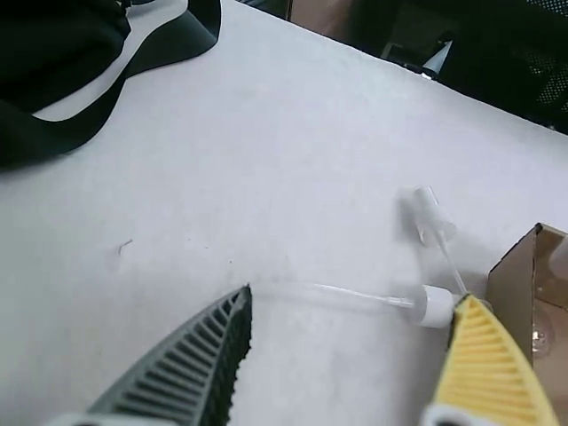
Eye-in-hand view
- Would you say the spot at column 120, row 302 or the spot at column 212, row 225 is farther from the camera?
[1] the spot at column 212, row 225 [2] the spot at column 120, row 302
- 1
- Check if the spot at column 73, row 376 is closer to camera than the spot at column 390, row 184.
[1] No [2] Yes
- 2
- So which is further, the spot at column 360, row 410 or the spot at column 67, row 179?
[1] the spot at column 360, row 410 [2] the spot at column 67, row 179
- 2
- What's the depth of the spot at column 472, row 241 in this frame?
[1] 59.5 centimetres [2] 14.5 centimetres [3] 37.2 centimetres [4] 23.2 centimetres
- 4
